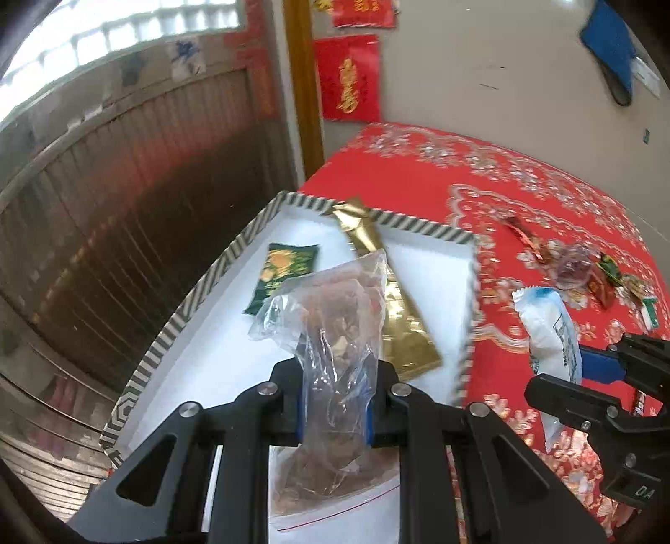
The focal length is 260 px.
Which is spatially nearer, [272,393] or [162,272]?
[272,393]

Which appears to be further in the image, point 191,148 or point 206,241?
point 206,241

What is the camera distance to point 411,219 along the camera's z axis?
9.61 inches

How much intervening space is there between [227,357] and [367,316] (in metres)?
0.146

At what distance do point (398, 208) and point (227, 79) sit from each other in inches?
16.65

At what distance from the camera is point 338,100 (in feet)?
1.954

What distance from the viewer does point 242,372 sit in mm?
186

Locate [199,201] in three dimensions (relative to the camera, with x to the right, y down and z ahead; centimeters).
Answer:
(-25.4, -14.4, 43.4)

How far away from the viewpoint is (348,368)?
8.6 cm

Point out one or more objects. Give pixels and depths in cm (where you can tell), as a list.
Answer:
- red cloth [419, 176]: 37.6 cm
- striped tray [197, 293]: 20.4 cm
- green packet [285, 272]
- gold packet [390, 301]

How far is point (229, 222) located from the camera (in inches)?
20.93

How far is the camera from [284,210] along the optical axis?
297 mm

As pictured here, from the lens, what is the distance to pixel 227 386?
0.584 ft

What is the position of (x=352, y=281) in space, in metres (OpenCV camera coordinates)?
(0.010, 0.003, 0.118)

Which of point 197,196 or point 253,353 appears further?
point 197,196

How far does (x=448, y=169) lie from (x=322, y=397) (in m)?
0.443

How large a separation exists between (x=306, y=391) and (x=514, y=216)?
381 millimetres

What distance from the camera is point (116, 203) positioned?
0.268 metres
